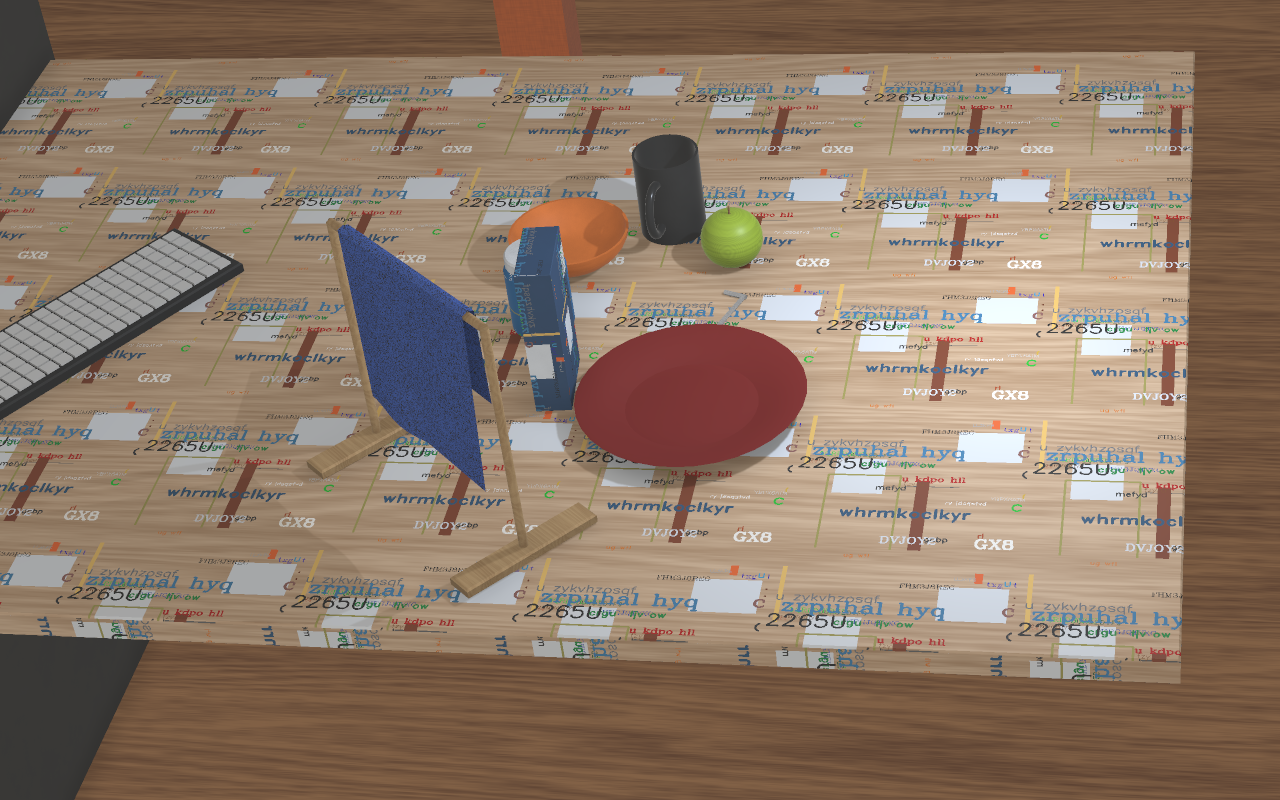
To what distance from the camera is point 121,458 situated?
9.067 ft

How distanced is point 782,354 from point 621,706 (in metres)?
1.027

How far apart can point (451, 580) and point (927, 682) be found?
4.083 ft

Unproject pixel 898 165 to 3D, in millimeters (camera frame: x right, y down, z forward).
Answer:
(304, -276, 3048)

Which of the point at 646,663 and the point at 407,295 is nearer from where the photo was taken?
the point at 407,295

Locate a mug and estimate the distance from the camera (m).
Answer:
(669,189), 2.922 m

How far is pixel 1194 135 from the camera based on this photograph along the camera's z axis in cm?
463.4

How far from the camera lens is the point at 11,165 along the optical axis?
328.0 centimetres

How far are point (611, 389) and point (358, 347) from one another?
10.88 inches

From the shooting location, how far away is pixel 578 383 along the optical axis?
9.115 feet

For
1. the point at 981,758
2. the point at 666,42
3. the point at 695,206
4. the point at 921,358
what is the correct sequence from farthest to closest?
the point at 666,42
the point at 981,758
the point at 695,206
the point at 921,358

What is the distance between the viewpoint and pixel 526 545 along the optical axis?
8.374ft

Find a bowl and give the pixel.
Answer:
[580,230]

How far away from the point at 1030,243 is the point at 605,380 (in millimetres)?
516

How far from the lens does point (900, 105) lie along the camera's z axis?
3.154m

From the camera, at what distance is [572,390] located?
2749 millimetres

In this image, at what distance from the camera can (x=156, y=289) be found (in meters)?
2.985

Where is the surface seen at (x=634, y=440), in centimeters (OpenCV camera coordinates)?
(-0.6, 4.2, 267.6)

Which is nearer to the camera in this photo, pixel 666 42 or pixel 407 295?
pixel 407 295
